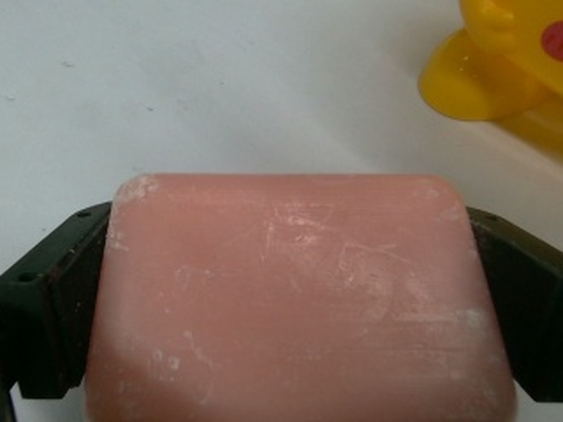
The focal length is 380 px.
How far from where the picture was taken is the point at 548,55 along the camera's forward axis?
90mm

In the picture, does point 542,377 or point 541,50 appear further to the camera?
point 541,50

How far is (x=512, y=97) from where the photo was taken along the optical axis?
0.123 m

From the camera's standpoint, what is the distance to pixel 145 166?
113mm

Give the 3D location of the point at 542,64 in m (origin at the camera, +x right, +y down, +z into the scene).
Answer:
(0.060, -0.034, 0.093)

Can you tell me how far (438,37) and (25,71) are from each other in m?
0.148

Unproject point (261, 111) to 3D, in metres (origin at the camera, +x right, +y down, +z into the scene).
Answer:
(-0.007, -0.032, 0.125)

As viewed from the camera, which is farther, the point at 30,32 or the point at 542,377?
the point at 30,32

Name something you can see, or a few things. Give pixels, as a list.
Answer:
- pink soap bar [299, 299]

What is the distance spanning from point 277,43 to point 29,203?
0.322ft

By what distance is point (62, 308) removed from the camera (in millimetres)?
63

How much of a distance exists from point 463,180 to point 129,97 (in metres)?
0.109

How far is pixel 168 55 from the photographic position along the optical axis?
0.434ft

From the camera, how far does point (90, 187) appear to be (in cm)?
10.8

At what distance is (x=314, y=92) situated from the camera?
0.130 metres

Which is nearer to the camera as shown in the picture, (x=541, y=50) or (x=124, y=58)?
(x=541, y=50)

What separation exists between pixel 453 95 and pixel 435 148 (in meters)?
0.018

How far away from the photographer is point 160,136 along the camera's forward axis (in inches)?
4.63
